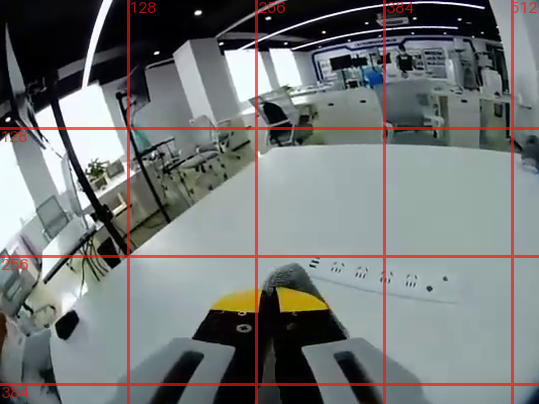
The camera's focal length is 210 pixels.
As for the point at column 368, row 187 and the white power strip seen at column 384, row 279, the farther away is the point at column 368, row 187.
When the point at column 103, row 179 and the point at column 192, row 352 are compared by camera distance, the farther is the point at column 103, row 179.
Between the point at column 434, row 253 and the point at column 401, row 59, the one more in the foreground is the point at column 434, row 253.
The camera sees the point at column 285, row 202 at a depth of 56.0 cm.
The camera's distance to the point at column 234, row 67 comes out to 481.7 cm.
